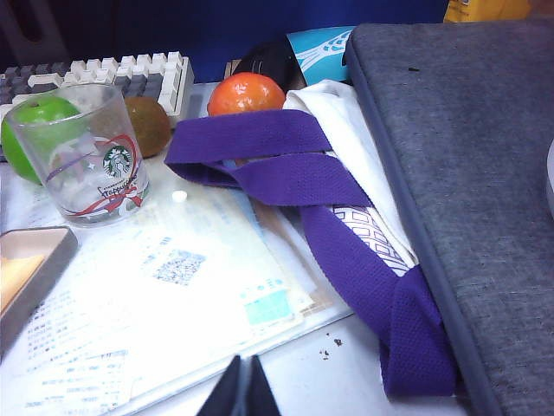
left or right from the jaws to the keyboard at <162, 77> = Left
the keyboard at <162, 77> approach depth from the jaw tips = 42 centimetres
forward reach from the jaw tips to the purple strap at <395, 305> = 9 centimetres
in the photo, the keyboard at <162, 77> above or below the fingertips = Above
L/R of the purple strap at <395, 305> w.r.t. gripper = Right
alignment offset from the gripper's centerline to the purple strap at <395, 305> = Right 7 centimetres and down 7 centimetres
